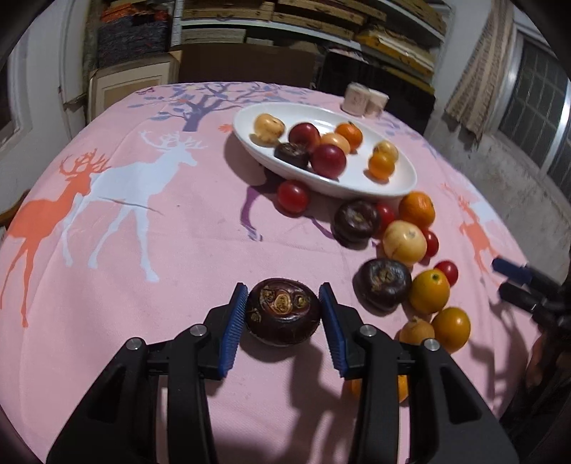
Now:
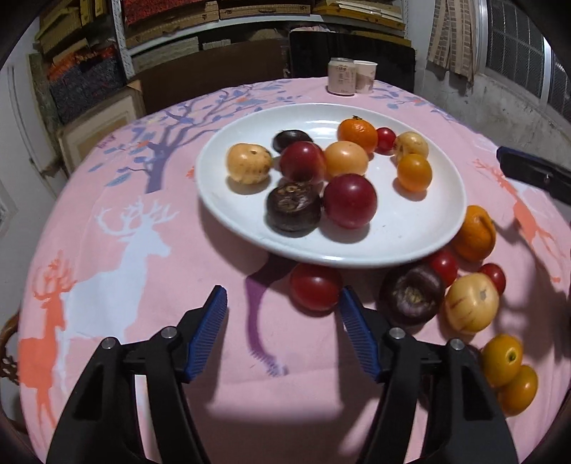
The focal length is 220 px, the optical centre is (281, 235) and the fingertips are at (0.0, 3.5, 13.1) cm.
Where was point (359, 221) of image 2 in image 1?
[331, 173]
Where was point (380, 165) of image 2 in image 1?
[359, 160]
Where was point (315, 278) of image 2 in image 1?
[294, 188]
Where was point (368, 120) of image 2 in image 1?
[359, 128]
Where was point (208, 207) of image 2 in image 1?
[239, 137]
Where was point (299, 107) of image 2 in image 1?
[312, 108]
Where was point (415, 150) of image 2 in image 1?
[386, 151]
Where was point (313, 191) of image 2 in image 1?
[306, 150]
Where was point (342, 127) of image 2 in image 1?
[338, 127]
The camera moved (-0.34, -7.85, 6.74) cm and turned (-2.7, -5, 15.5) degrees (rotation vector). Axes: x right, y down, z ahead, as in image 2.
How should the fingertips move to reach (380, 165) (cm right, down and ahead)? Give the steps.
In image 1: (359, 160)
Lens distortion: too large to triangulate
Depth by eye ≈ 20.9 cm
Right of the camera ≈ 10.6 cm
Down from the camera ≈ -7.4 cm
Offset = (right, down, depth) − fingertips = (10.6, -7.4, 20.9) − (0.0, 3.5, 13.1) = (10.6, -10.9, 7.8) cm
Between the fingers? no
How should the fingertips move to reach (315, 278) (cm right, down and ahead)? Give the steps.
In image 1: (294, 188)
Lens distortion: small
Corrected for the turn = (294, 188) rotated by (2.7, 5, -15.5) degrees = (299, 172)
Shift in y = 172 − 278 = -106 px
Pixels from centre = 172 − 235 = -63 px
Depth = (focal length × move down − pixels from centre × move ahead) / shift = (220 × (-7.85) − (-63) × 6.74) / (-106) = (-1727 − (-424.62)) / (-106) = -1302.38 / (-106) = 12.3 cm
Right of the camera = (x − centre x) × depth / focal length = (315 − 281) × 12.3 / 220 = 1.9 cm
Down from the camera = (y − centre y) × depth / focal length = (278 − 235) × 12.3 / 220 = 2.4 cm
Offset = (right, down, depth) − fingertips = (1.9, 2.4, 12.3) − (0.0, 3.5, 13.1) = (1.9, -1.1, -0.8) cm
Between the fingers? maybe
